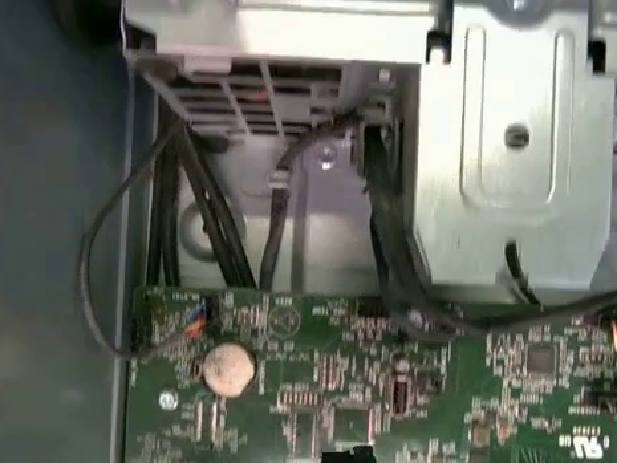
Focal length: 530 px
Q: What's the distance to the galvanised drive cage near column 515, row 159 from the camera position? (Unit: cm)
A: It's roughly 12.6 cm from the lens.
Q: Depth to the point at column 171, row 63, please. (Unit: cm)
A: Depth: 13.9 cm.
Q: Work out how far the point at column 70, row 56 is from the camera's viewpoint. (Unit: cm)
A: 15.6 cm from the camera.
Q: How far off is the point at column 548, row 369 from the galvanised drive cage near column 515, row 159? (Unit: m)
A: About 0.115 m apart.
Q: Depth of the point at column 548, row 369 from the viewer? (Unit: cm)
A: It's 20.4 cm away.
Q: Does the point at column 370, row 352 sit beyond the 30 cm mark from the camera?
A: No.
